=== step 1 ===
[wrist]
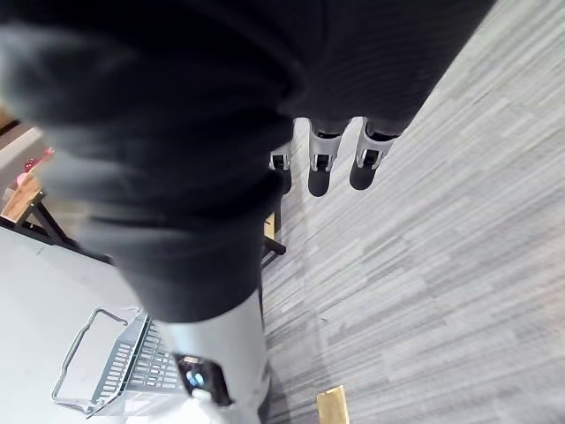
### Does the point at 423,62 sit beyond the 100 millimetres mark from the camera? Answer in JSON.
{"estimate": false}

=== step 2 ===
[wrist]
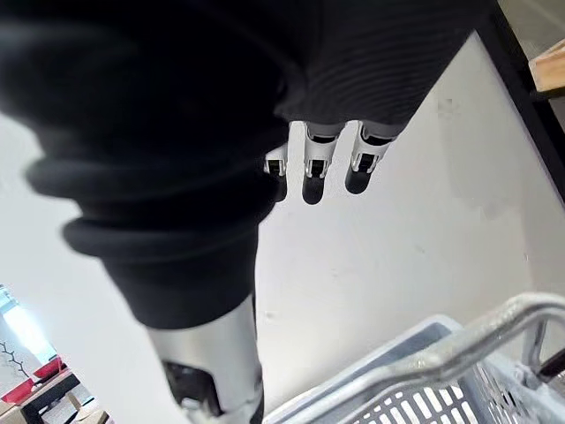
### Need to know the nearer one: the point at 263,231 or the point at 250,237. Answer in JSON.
{"estimate": "point at 250,237"}

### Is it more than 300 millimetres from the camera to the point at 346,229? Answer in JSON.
{"estimate": true}

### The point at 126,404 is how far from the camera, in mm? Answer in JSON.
{"estimate_mm": 654}

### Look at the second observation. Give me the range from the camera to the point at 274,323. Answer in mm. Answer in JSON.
{"estimate_mm": 611}

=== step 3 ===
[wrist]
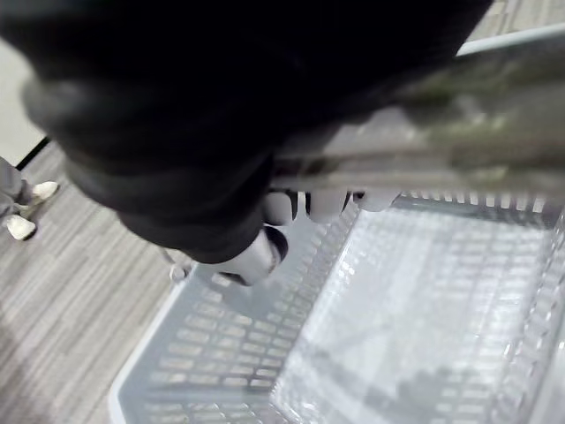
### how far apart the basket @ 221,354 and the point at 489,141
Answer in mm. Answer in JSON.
{"estimate_mm": 305}

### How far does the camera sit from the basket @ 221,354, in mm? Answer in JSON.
{"estimate_mm": 286}

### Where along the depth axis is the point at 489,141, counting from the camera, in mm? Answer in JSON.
{"estimate_mm": 40}

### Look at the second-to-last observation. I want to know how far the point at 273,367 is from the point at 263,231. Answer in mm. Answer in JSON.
{"estimate_mm": 321}

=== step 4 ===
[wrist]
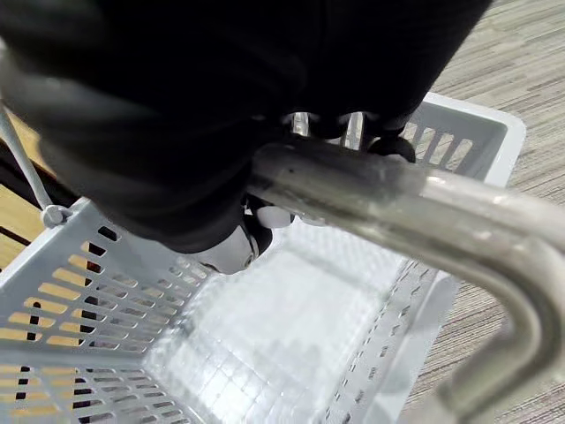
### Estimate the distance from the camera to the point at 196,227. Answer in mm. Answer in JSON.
{"estimate_mm": 73}

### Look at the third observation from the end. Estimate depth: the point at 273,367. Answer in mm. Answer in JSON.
{"estimate_mm": 623}

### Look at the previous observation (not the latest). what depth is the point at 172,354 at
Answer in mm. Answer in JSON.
{"estimate_mm": 249}

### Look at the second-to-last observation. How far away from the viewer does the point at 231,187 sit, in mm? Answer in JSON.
{"estimate_mm": 66}

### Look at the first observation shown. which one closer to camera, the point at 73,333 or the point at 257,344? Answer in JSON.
{"estimate": "point at 257,344"}

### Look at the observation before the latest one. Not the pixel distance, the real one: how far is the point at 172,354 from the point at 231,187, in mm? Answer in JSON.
{"estimate_mm": 241}

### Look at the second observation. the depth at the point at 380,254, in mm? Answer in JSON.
{"estimate_mm": 607}

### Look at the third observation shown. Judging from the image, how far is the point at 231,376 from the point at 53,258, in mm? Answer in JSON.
{"estimate_mm": 1287}

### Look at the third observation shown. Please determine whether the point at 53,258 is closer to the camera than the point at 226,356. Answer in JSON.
{"estimate": false}

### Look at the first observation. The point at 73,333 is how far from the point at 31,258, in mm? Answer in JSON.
{"estimate_mm": 420}

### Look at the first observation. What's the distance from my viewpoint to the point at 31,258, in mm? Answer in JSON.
{"estimate_mm": 1246}

